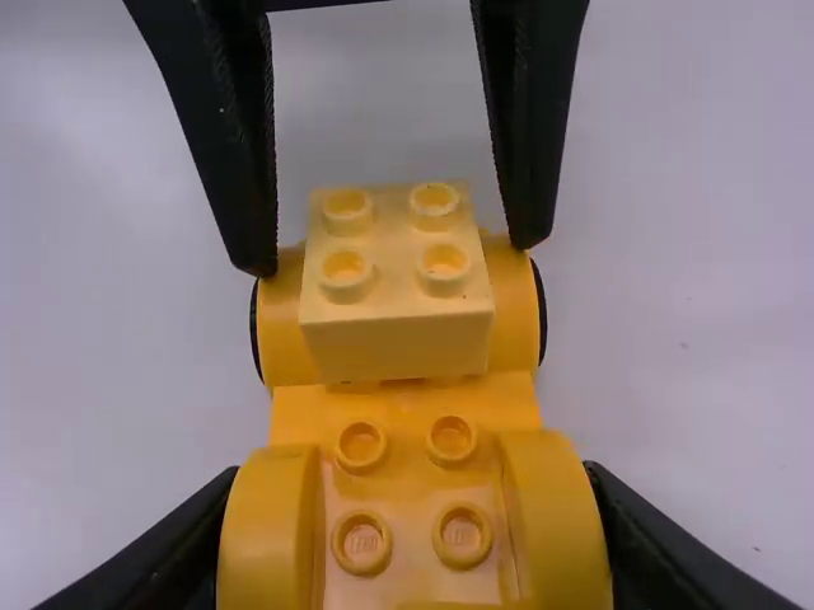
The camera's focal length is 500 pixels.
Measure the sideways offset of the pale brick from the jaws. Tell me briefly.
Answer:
Best guess: 0.1 in to the left.
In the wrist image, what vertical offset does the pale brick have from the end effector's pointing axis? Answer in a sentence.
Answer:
The pale brick is 1.5 in up.
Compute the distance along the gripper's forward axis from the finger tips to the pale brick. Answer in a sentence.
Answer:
I'd say 0.4 in.
